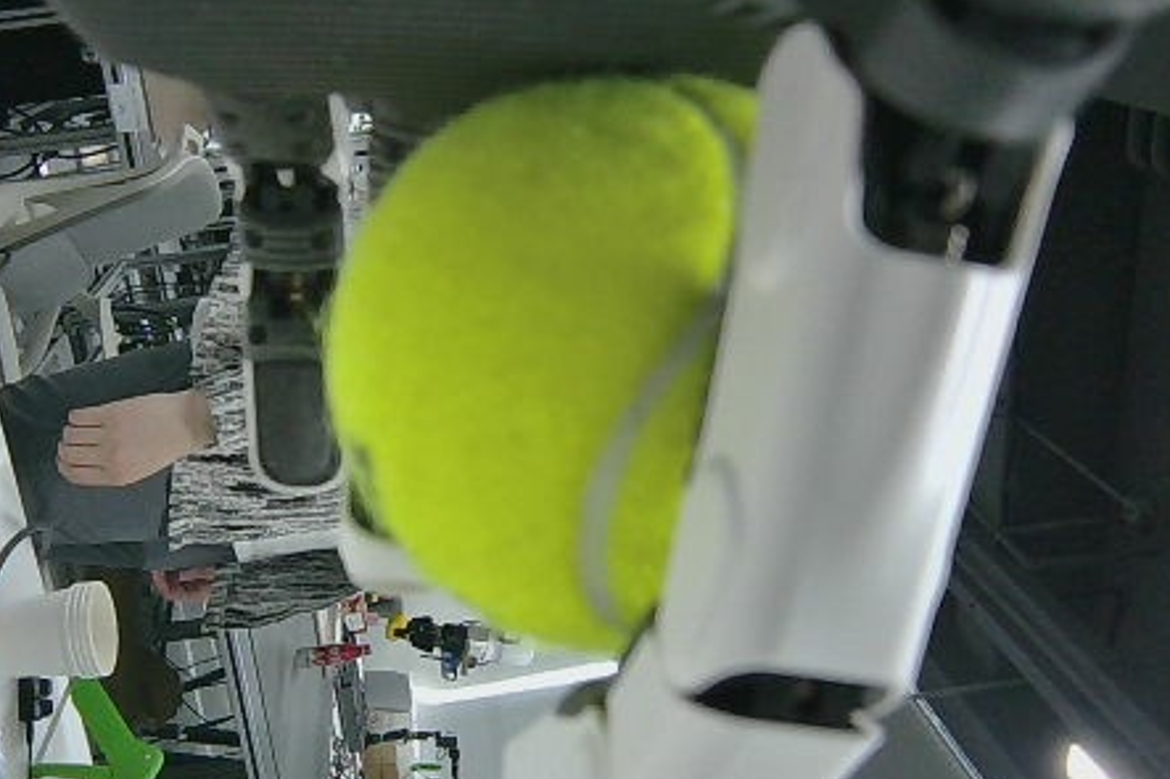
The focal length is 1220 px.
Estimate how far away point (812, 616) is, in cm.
8.4
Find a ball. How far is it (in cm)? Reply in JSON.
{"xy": [524, 318], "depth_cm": 9.9}
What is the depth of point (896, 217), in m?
0.074
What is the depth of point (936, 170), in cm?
7.2
